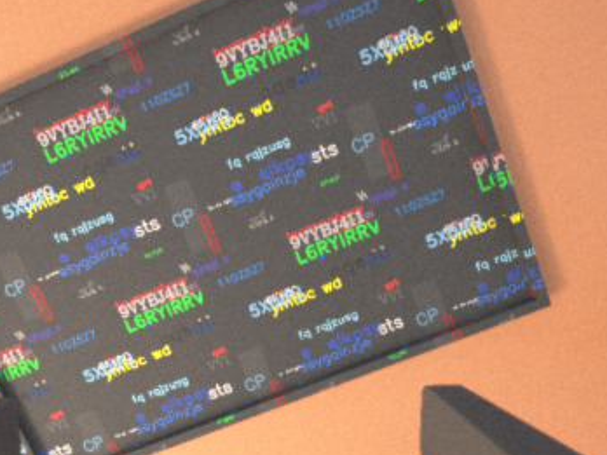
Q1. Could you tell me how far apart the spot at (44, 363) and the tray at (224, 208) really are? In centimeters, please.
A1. 14.0

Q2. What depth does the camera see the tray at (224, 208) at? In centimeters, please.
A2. 32.3

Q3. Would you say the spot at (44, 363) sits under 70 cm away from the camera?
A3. Yes.

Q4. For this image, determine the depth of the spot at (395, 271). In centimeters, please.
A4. 34.1

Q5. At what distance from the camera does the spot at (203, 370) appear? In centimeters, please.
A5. 33.6

